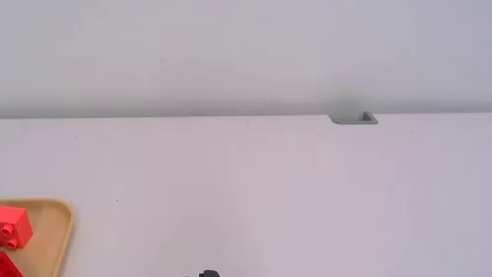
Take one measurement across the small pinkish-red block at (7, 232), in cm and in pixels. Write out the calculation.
Real size ≈ 3.8 cm
Edges: (7, 206), (7, 248)
Size in the image = 248 − 206 = 42 px
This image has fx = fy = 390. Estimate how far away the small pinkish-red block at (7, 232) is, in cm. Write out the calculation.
Depth = focal length × real size ÷ size in the image = 390 × 3.8 ÷ 42 = 35.3 cm
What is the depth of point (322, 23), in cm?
52.9
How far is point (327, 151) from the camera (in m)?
0.489
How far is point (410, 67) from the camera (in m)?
0.569
